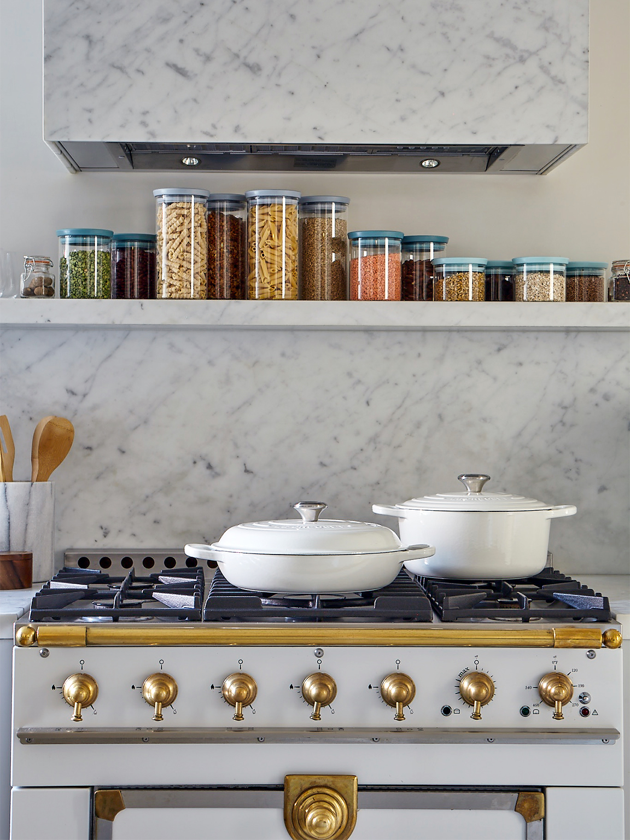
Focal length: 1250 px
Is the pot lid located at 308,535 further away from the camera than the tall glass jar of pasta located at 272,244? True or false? False.
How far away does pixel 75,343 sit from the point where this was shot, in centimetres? 265.0 centimetres.
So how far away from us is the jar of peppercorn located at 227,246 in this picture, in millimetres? 2474 millimetres.
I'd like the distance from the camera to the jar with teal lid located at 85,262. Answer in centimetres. 247.5 centimetres.
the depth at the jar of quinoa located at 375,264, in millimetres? 2474 millimetres.
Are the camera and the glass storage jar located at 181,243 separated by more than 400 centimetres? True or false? False.
